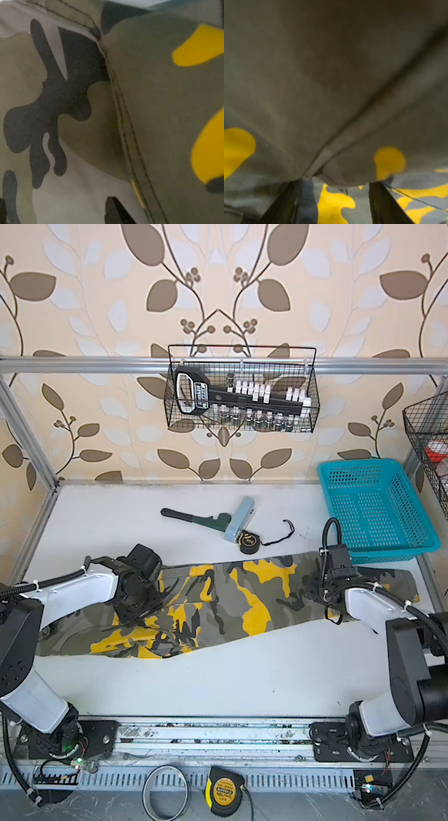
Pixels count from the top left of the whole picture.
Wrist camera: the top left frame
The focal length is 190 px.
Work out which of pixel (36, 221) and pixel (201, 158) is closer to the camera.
Pixel (201, 158) is nearer the lens.
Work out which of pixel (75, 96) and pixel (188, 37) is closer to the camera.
Pixel (188, 37) is nearer the lens.
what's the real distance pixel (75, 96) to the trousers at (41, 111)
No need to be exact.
The distance is about 3 centimeters.
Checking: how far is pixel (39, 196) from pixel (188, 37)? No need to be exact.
~13 centimeters
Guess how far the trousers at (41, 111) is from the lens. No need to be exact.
Close to 13 centimeters.
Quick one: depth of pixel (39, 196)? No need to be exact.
Approximately 14 centimeters.
